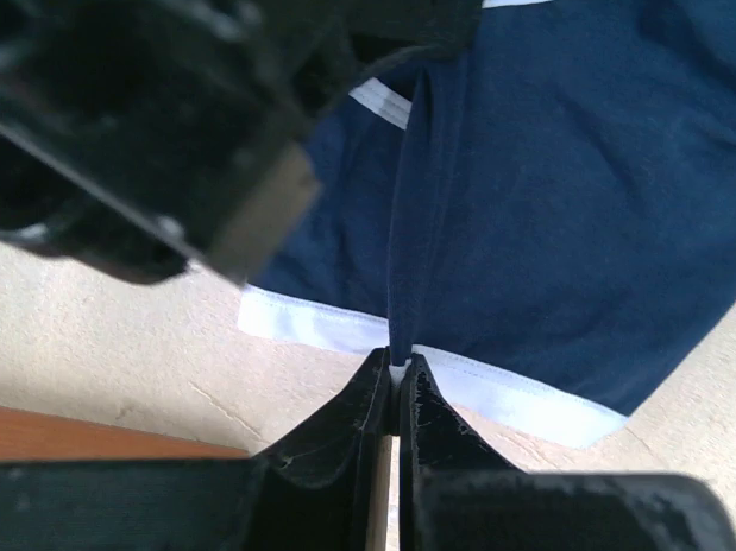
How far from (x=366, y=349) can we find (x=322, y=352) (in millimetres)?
18

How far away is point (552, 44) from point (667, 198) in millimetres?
61

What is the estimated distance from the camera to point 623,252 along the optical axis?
0.163 m

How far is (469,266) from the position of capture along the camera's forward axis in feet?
0.564

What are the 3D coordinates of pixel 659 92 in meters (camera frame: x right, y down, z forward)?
(0.090, -0.057, 0.149)

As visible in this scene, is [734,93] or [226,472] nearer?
[226,472]

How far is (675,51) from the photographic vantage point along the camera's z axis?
0.147 m

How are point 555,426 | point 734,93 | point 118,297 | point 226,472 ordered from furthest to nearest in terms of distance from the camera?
1. point 118,297
2. point 555,426
3. point 734,93
4. point 226,472

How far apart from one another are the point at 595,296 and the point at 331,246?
0.094 meters

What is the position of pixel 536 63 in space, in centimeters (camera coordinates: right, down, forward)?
(5.3, -6.6, 15.4)

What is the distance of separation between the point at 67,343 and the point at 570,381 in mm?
195

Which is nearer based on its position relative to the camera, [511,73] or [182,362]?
[511,73]

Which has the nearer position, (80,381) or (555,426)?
(555,426)

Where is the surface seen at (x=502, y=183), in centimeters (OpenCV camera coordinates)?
(4.4, -3.0, 16.4)

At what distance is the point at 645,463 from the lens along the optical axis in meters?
0.200

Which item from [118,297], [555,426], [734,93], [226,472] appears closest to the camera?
[226,472]

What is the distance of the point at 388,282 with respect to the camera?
16.8 cm

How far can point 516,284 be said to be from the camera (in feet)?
0.559

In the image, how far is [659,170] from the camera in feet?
0.501

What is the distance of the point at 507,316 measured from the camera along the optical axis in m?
0.174

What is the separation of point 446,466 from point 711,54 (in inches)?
5.88

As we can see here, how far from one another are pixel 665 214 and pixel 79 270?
21.1cm

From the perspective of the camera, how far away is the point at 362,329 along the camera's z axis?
0.633ft
